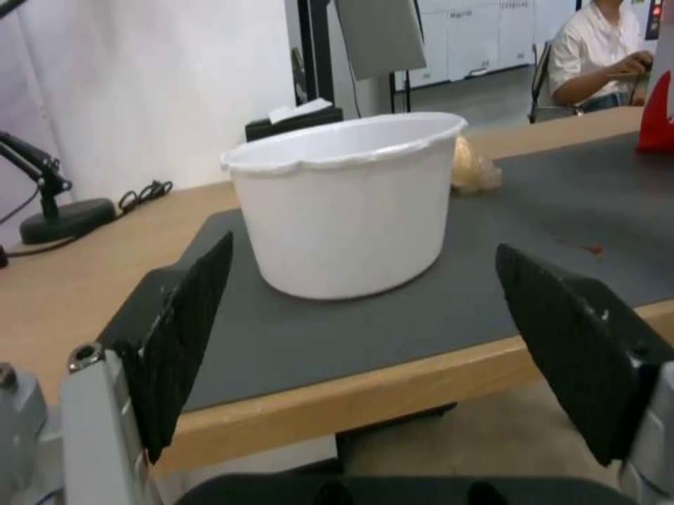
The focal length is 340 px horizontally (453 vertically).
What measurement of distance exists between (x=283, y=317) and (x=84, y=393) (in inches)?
8.64

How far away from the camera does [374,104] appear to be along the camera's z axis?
2.885 m

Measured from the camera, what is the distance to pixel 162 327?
0.085 m

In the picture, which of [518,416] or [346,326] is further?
[518,416]

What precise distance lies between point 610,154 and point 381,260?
0.497 m

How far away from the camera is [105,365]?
7.3cm

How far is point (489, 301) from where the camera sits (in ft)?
0.870

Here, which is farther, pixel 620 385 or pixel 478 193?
pixel 478 193

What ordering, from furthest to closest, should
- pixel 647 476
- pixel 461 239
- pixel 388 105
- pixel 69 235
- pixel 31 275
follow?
pixel 388 105, pixel 69 235, pixel 31 275, pixel 461 239, pixel 647 476

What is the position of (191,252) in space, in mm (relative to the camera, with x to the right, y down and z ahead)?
(-184, -2, 433)

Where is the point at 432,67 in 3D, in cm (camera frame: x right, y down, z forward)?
(78.5, -114.9, 277.0)

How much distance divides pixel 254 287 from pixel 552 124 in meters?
0.833

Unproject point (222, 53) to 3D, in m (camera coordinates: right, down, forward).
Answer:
(-0.251, -0.337, 0.756)

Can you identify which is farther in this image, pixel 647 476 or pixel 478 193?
pixel 478 193

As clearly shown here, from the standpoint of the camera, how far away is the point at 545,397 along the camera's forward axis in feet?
4.100

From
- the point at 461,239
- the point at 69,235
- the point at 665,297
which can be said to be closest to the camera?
the point at 665,297

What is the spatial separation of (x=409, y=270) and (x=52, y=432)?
257mm

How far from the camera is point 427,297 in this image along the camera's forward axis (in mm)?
281

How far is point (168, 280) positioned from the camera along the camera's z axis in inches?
3.83

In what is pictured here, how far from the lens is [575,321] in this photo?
0.281ft

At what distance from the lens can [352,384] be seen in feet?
0.728

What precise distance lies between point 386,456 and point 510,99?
2.912 m

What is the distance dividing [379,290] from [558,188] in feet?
1.031
